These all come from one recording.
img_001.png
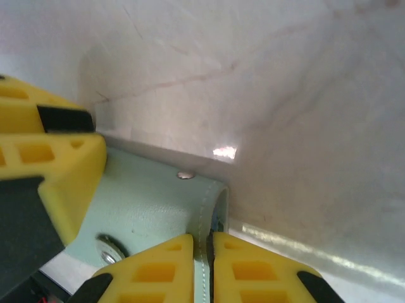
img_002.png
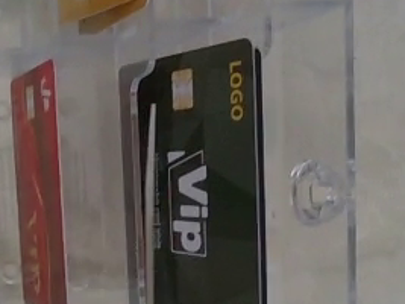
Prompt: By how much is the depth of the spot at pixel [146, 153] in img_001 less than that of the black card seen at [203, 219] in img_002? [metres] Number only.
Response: 0.060

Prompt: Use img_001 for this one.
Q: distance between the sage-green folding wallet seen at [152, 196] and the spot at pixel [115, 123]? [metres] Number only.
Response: 0.038

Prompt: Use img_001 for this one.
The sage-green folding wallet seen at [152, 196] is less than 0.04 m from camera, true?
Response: No.

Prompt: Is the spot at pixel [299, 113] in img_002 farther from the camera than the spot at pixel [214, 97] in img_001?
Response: Yes.

